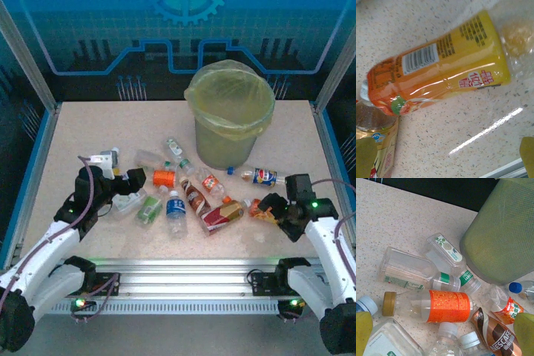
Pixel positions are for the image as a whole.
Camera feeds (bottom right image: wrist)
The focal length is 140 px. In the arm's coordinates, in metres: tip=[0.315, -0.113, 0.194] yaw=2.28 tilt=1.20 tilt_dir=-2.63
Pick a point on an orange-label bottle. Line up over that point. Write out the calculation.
Orange-label bottle: pixel (444, 306)
Spot straight below the gripper: (397, 350)
Offset right in the image ≈ 0.063 m
Offset up in the image ≈ 0.070 m
Image right, in the arm's axes = (cos(yaw), sin(yaw)) = (cos(2.28), sin(2.28)) = (-0.651, 0.759)
Image up, in the arm's axes = (-sin(yaw), cos(yaw)) = (-0.759, -0.651)
Move = offset right × image right + offset up × image up = 0.063 × (-0.651, 0.759) + 0.070 × (-0.759, -0.651) = (-0.094, 0.002) m
New position = tip + move = (0.315, -0.113) + (-0.094, 0.002) = (0.221, -0.111) m
Distance to move = √((-0.094)² + 0.002²) = 0.094 m
Lined up before the move (within 0.02 m)? 0.094 ≥ 0.02, so no
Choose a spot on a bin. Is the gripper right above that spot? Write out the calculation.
Bin: pixel (514, 233)
Spot straight below the gripper: (397, 350)
Offset right in the image ≈ 0.172 m
Offset up in the image ≈ 0.207 m
Image right, in the arm's axes = (cos(yaw), sin(yaw)) = (cos(2.28), sin(2.28)) = (-0.651, 0.759)
Image up, in the arm's axes = (-sin(yaw), cos(yaw)) = (-0.759, -0.651)
Move = offset right × image right + offset up × image up = 0.172 × (-0.651, 0.759) + 0.207 × (-0.759, -0.651) = (-0.269, -0.004) m
New position = tip + move = (0.315, -0.113) + (-0.269, -0.004) = (0.046, -0.117) m
Distance to move = √((-0.269)² + (-0.004)²) = 0.269 m
Lined up (within 0.02 m)? 0.269 ≥ 0.02, so no
